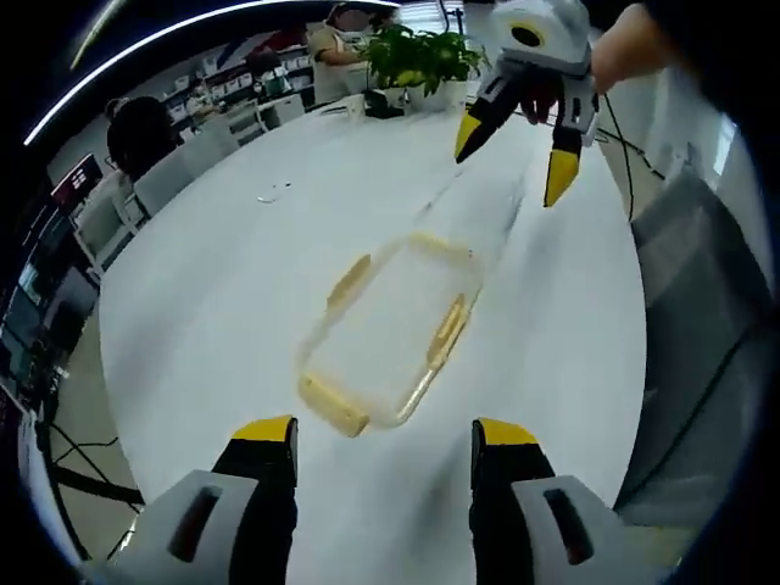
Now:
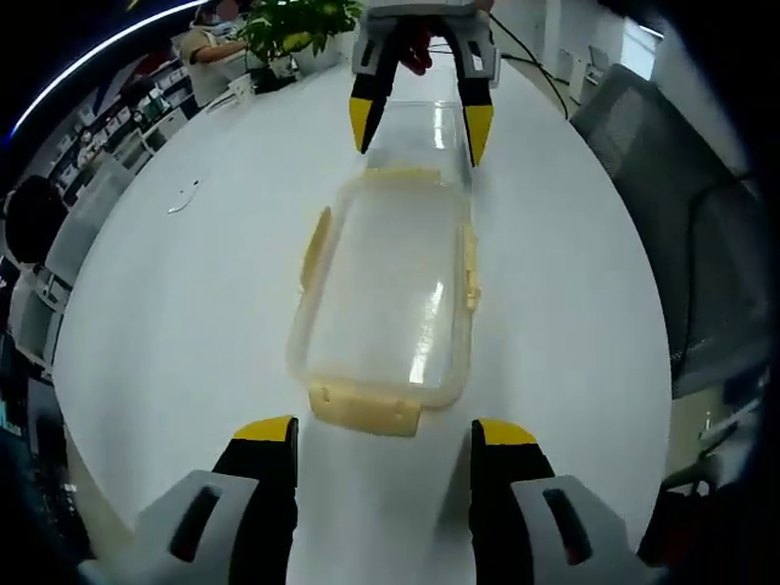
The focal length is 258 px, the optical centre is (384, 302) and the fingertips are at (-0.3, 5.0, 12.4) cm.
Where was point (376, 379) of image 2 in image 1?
[348, 389]
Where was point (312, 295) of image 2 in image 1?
[332, 315]
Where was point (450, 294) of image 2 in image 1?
[425, 351]
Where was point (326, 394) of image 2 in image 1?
[308, 382]
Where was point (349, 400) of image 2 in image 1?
[321, 391]
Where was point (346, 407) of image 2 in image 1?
[318, 397]
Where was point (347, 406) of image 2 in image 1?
[319, 397]
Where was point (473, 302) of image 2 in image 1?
[438, 362]
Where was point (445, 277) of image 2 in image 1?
[427, 337]
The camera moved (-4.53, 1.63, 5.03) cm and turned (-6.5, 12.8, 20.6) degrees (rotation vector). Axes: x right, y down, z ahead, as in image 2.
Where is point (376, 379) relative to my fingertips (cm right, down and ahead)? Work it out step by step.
In image 1: (348, 389)
Lens distortion: small
Corrected for the turn = (348, 389) rotated by (6.5, -12.8, -20.6) degrees = (319, 378)
Disparity in x = 319 - 376 = -57 px
Pixels from centre = 319 - 384 = -65 px
Depth = (focal length * move right - pixels from centre * move ahead) / disparity = (258 * (-4.53) - (-65) * 5.03) / (-57) = (-1168.74 - (-326.95)) / (-57) = -841.79 / (-57) = 14.8 cm
Right of the camera: about -0.5 cm
Down from the camera: about 4.6 cm
From the fingertips = (right, down, depth) - fingertips = (-0.5, 4.6, 14.8) - (-0.3, 5.0, 12.4) = (-0.2, -0.4, 2.4) cm
Would closing now pinch that exact spot? no
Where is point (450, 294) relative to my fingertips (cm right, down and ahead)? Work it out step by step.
In image 1: (425, 351)
Lens distortion: small
Corrected for the turn = (425, 351) rotated by (6.5, -12.8, -20.6) degrees = (377, 314)
Disparity in x = 377 - 450 = -73 px
Pixels from centre = 377 - 384 = -7 px
Depth = (focal length * move right - pixels from centre * move ahead) / disparity = (258 * (-4.53) - (-7) * 5.03) / (-73) = (-1168.74 - (-35.21)) / (-73) = -1133.53 / (-73) = 15.5 cm
Right of the camera = (x - centre x) * depth / focal length = (450 - 384) * 15.5 / 258 = 4.0 cm
Down from the camera = (y - centre y) * depth / focal length = (294 - 302) * 15.5 / 258 = -0.5 cm
From the fingertips = (right, down, depth) - fingertips = (4.0, -0.5, 15.5) - (-0.3, 5.0, 12.4) = (4.3, -5.5, 3.1) cm
Would closing now pinch that exact spot? no
